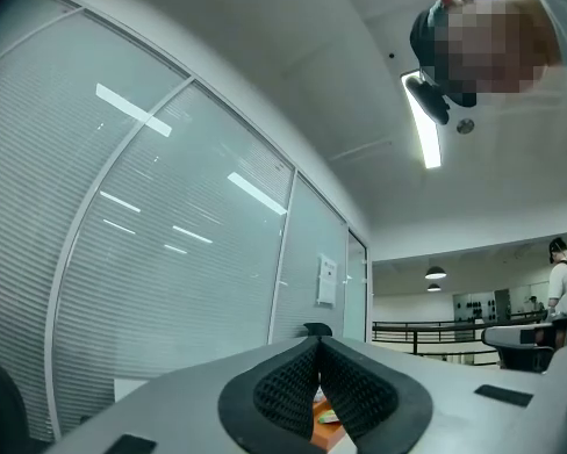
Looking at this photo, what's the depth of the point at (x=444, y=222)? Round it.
~8 ft
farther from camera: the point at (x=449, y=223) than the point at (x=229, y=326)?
Yes
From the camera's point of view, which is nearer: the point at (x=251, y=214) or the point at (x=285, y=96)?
The point at (x=251, y=214)
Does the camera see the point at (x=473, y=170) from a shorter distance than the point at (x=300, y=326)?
No
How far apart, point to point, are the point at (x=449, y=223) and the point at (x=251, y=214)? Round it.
~11 ft
